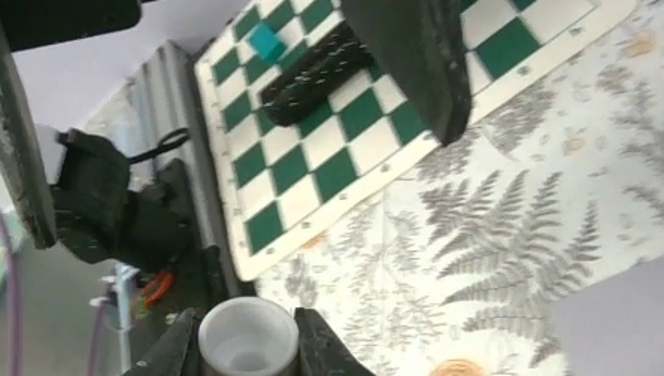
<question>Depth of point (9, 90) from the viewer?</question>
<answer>Point (9, 90) sits about 12.0 cm away.</answer>
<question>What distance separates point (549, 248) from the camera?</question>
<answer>About 37.4 cm.</answer>
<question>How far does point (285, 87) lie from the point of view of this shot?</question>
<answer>53.9 cm.</answer>
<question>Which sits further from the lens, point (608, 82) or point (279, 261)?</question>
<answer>Point (279, 261), I'd say.</answer>
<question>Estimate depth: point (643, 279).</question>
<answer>Approximately 33.6 cm.</answer>
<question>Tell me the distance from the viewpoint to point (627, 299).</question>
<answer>Looks like 33.6 cm.</answer>
